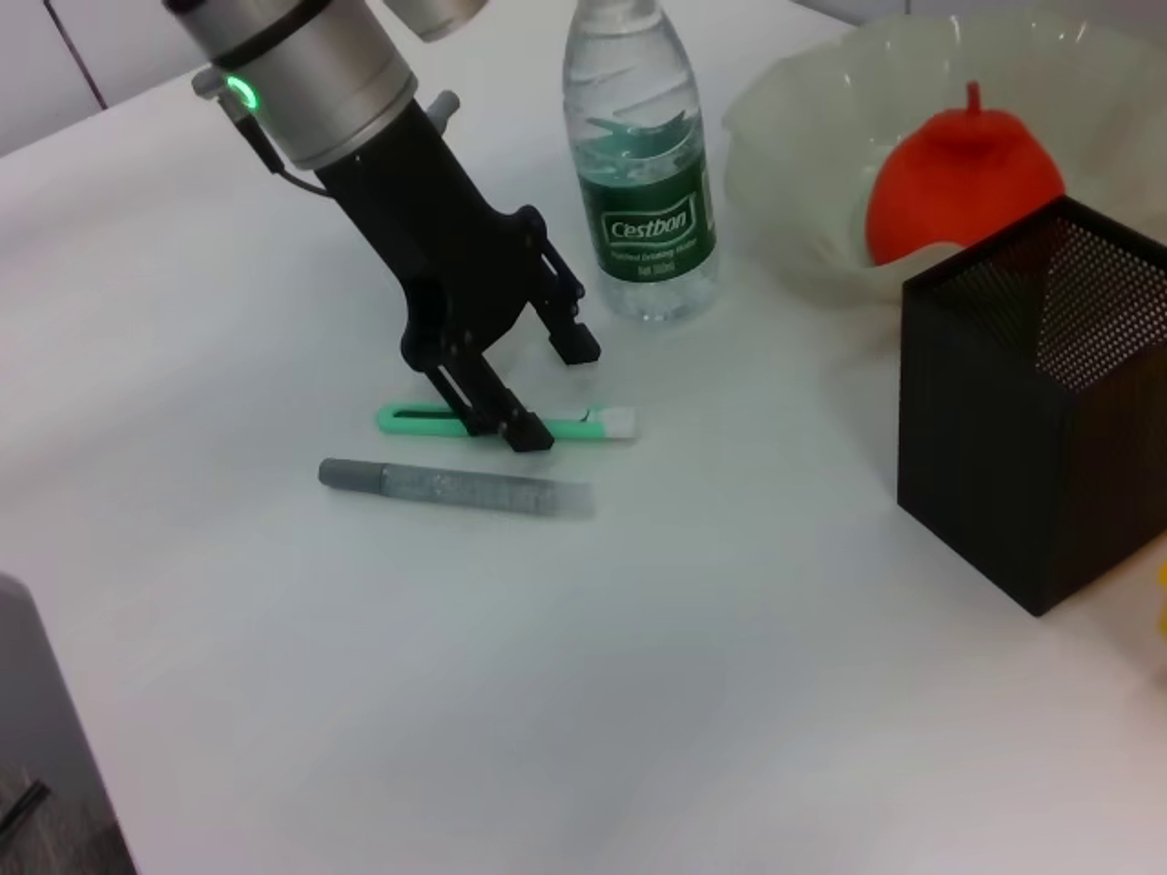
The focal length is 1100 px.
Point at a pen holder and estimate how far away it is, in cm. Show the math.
Position in the image: (1034, 336)
Edges: (1032, 214), (1032, 613)
Span in the image = 613 - 214 = 399 px
Physical span ≈ 13.7 cm
Depth = focal length · physical span / span in the image = 1100 · 13.7 / 399 = 37.8 cm
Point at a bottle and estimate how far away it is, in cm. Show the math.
Position in the image: (629, 86)
Edges: (576, 167), (703, 149)
Span in the image = √((703 - 576)² + (167 - 149)²) = 128 px
Physical span ≈ 5.6 cm
Depth = focal length · physical span / span in the image = 1100 · 5.6 / 128 = 48.1 cm
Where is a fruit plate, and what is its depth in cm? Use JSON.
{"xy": [821, 123], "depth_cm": 58.8}
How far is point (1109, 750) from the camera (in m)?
0.35
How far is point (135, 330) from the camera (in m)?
0.62
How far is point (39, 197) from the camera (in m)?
0.76
